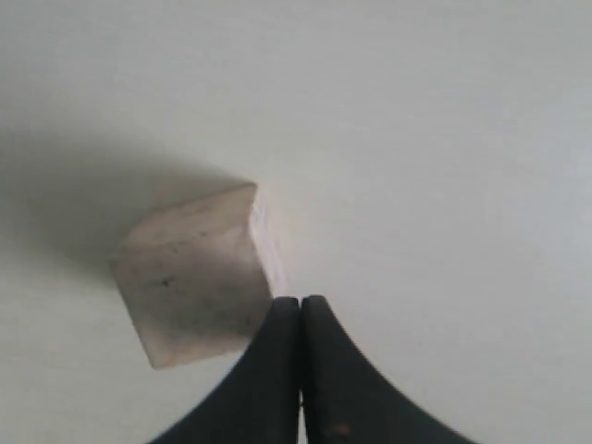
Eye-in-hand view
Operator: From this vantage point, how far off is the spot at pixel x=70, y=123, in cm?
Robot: ~15.1 cm.
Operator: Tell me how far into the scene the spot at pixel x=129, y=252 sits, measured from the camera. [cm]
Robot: ~12.4 cm.
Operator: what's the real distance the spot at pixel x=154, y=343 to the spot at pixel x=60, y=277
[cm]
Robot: ~6.0 cm.
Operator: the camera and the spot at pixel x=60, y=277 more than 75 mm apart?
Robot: Yes.
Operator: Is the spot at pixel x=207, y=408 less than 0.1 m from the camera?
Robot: Yes.
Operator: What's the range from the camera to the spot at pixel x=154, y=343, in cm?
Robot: ~13.2 cm.
